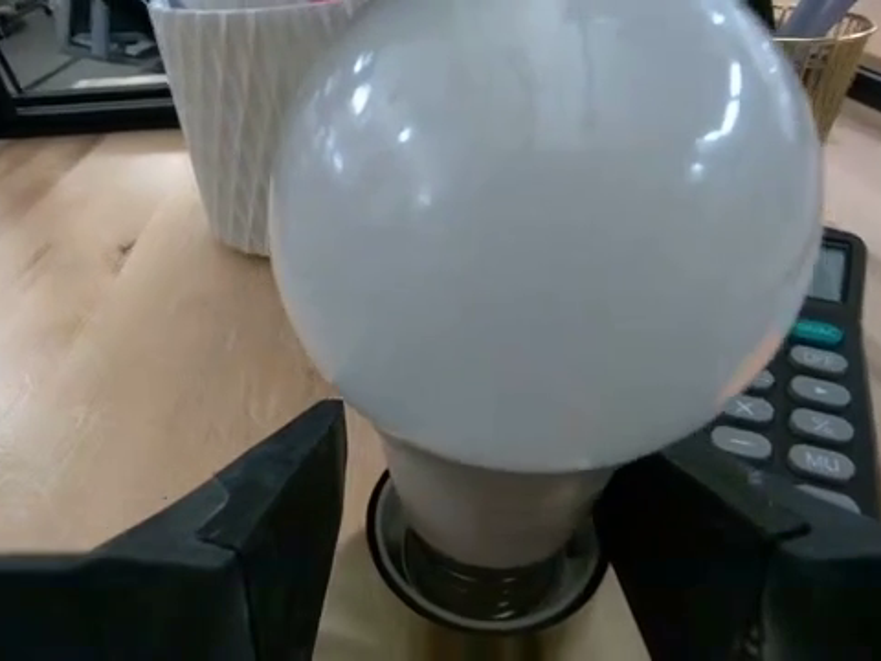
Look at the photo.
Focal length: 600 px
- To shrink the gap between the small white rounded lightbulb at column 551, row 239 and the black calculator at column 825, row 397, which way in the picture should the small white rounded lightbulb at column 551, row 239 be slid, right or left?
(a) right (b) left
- a
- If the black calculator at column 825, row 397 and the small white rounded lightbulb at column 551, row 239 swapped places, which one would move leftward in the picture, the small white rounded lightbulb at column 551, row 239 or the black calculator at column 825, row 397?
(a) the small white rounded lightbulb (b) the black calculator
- b
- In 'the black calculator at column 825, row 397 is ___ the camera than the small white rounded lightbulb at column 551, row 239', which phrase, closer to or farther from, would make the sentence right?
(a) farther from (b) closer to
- a
